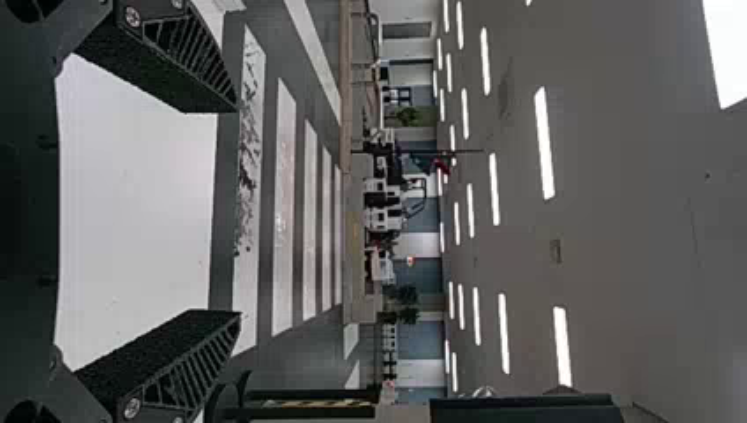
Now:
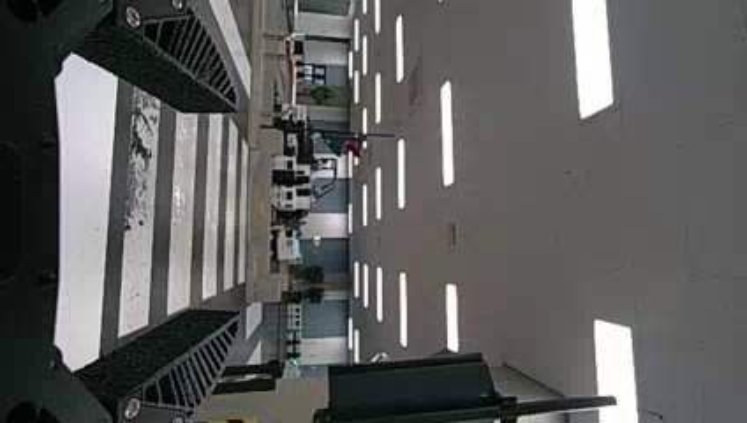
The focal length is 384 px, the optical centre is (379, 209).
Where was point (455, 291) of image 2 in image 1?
[564, 315]
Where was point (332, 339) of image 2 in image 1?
[428, 361]
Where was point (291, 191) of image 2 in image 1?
[382, 212]
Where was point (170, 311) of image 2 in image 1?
[274, 332]
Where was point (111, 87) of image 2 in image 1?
[212, 124]
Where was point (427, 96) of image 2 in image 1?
[518, 105]
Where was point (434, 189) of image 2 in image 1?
[532, 203]
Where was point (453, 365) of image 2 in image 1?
[578, 407]
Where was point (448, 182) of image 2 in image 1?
[548, 195]
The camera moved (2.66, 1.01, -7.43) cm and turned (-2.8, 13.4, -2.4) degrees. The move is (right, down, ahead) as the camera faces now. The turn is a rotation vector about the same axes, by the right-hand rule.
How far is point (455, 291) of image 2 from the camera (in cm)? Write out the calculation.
Match in image 1: (564, 315)
Lens distortion: small
With the camera's turn undone = (564, 315) rotated by (2.8, -13.4, 2.4) degrees = (458, 293)
Parallax in x = 458 - 455 = 3 px, too small to triangulate
Depth by eye: about 432.6 cm
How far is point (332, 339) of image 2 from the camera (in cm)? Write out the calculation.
Match in image 1: (428, 361)
Lens distortion: small
With the camera's turn undone = (428, 361) rotated by (2.8, -13.4, 2.4) degrees = (332, 340)
Parallax in y = 340 - 339 = 1 px, too small to triangulate
Depth by eye: about 1486.7 cm
